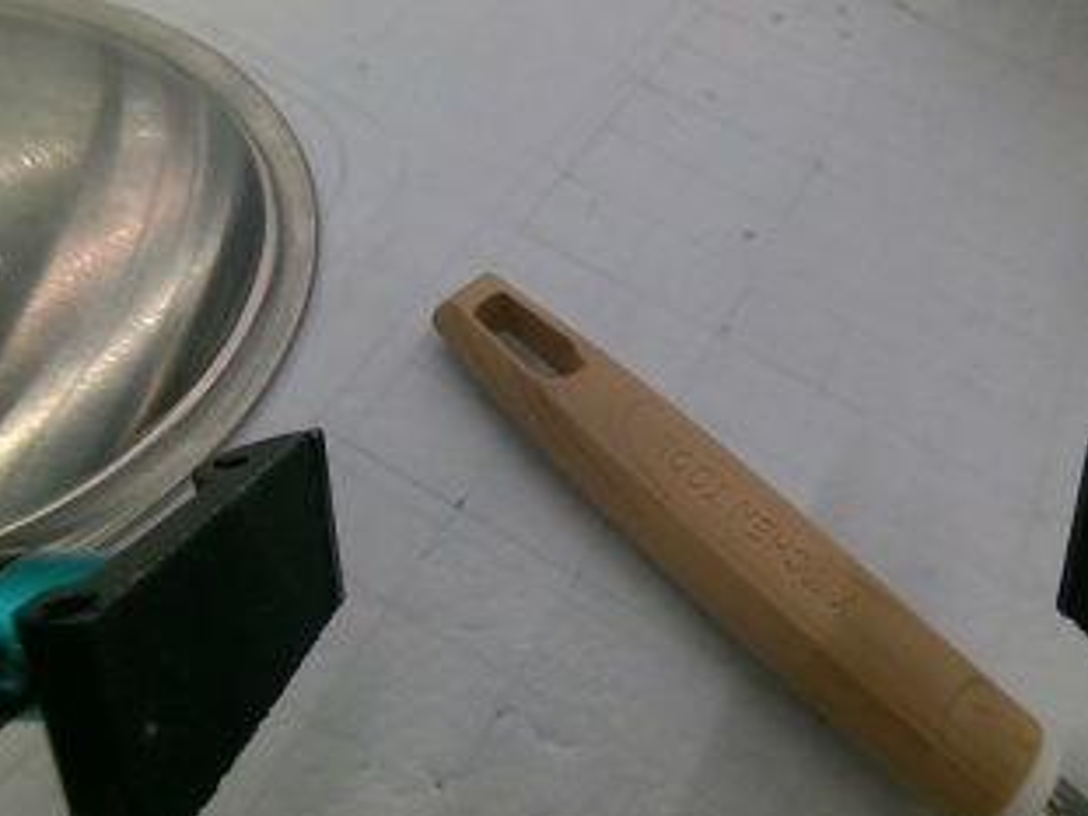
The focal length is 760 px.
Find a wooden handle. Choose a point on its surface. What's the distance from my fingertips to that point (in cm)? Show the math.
Where the fingertips would meet: pixel (691, 463), depth: about 11.2 cm
Wooden handle: pixel (886, 681), depth: about 10.7 cm
Ahead = object depth - fingertip depth = 10.7 - 11.2 = -0.5 cm
Right of the fingertips: about 2.7 cm
Down from the fingertips: about 3.1 cm
Straight-line distance = sqrt(ahead^2 + right^2 + down^2) = sqrt((-0.5)^2 + 2.7^2 + 3.1^2) = 4.1 cm
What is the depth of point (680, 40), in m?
0.212
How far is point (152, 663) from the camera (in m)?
0.059
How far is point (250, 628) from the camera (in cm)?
7.2
